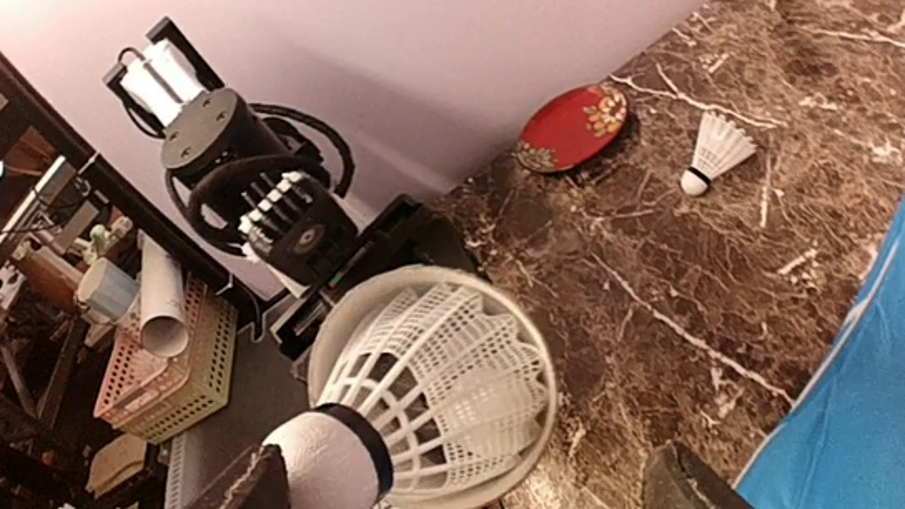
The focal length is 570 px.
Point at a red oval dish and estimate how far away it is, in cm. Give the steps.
Location: (581, 120)
Edge pixels: (516, 156), (626, 101)
Size in pixels = √((626 − 516)² + (156 − 101)²) = 123 px
Actual size ≈ 15.9 cm
Depth = focal length × actual size ÷ size in pixels = 570 × 15.9 ÷ 123 = 73.7 cm
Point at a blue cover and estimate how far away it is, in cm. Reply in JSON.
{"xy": [884, 476], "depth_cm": 26.1}
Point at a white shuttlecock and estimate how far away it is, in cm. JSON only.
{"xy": [721, 148], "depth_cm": 51.6}
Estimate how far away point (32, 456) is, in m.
2.300
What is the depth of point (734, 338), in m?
0.412
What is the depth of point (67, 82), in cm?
62.3
